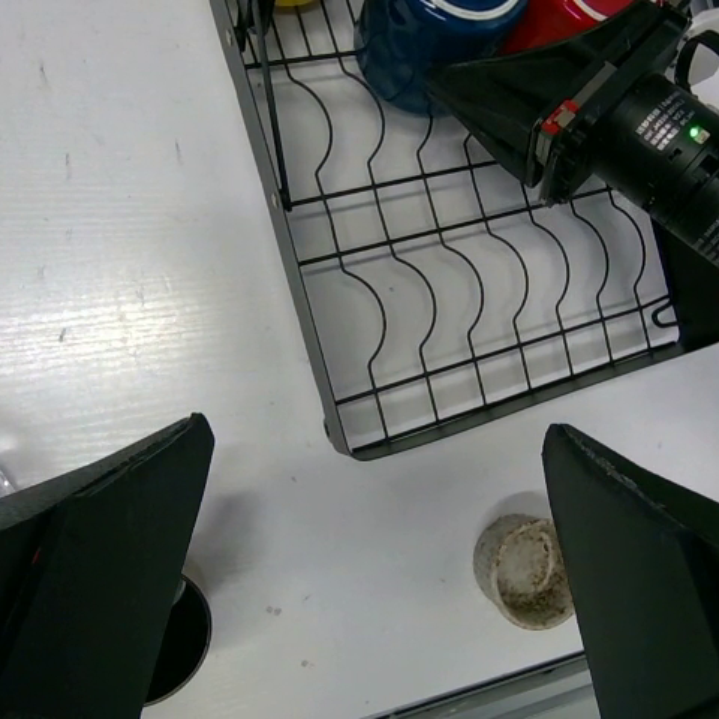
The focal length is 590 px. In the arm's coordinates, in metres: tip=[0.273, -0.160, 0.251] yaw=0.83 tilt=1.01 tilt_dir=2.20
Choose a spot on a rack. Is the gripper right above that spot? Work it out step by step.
Rack: at (459, 303)
Where the gripper would land: (277, 422)
Offset right in the picture ~ 0.123 m
Offset up in the picture ~ 0.086 m
Picture right, in the arm's axes = (cos(yaw), sin(yaw)) = (cos(0.83), sin(0.83)) = (0.675, 0.738)
Picture up, in the arm's axes = (-sin(yaw), cos(yaw)) = (-0.738, 0.675)
Move = offset right * picture right + offset up * picture up = 0.123 * (0.675, 0.738) + 0.086 * (-0.738, 0.675) = (0.020, 0.149) m
Goal = tip + move = (0.273, -0.160) + (0.020, 0.149) = (0.293, -0.011) m
Length of the move = sqrt(0.020**2 + 0.149**2) = 0.150 m
Lined up (within 0.02 m)? 0.150 >= 0.02, so no
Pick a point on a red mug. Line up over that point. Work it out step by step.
Red mug: at (548, 21)
Where the gripper would land: (277, 422)
Offset right in the picture ~ 0.142 m
Offset up in the picture ~ 0.241 m
Picture right, in the arm's axes = (cos(yaw), sin(yaw)) = (cos(0.83), sin(0.83)) = (0.675, 0.738)
Picture up, in the arm's axes = (-sin(yaw), cos(yaw)) = (-0.738, 0.675)
Move = offset right * picture right + offset up * picture up = 0.142 * (0.675, 0.738) + 0.241 * (-0.738, 0.675) = (-0.082, 0.267) m
Goal = tip + move = (0.273, -0.160) + (-0.082, 0.267) = (0.191, 0.107) m
Length of the move = sqrt((-0.082)**2 + 0.267**2) = 0.279 m
Lined up before the move (within 0.02 m)? 0.279 >= 0.02, so no
